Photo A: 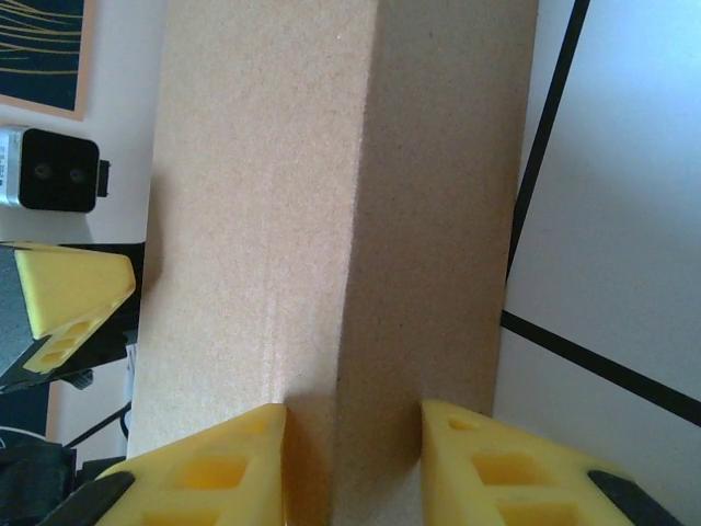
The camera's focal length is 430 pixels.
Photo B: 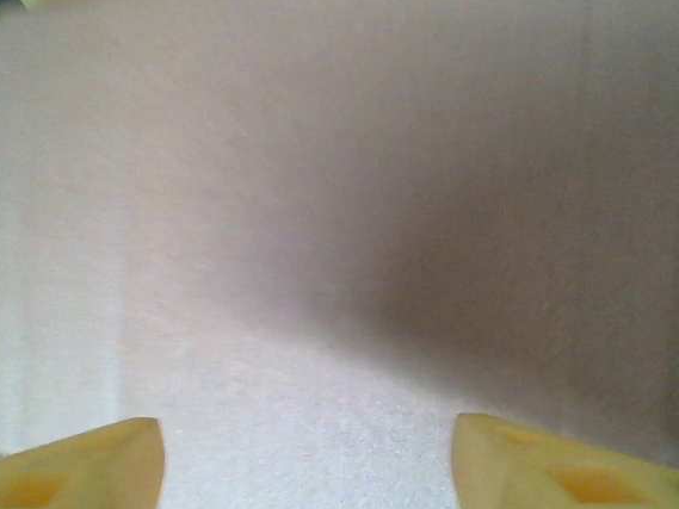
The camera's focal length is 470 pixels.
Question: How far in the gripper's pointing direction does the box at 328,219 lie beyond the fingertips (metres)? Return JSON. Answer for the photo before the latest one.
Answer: {"value_m": 0.011}

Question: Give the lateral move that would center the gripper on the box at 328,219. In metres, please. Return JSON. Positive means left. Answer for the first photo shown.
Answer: {"left_m": 0.006}

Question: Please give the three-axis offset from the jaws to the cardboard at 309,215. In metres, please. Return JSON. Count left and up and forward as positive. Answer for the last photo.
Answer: {"left_m": -0.002, "up_m": 0.023, "forward_m": 0.066}

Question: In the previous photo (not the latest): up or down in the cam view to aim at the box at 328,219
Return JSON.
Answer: {"value": "up"}

